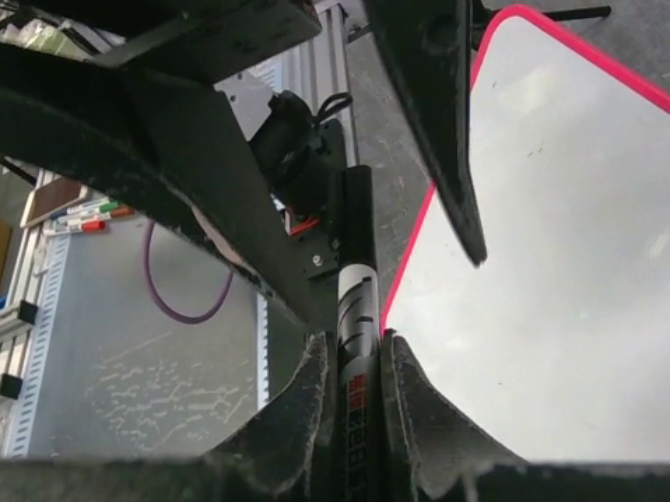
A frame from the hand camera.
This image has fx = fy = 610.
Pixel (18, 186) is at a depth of 300.7 cm.
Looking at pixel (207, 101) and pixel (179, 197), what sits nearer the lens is pixel (179, 197).
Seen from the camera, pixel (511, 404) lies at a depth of 36.3 cm.
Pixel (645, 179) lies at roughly 27.0 cm from the camera.
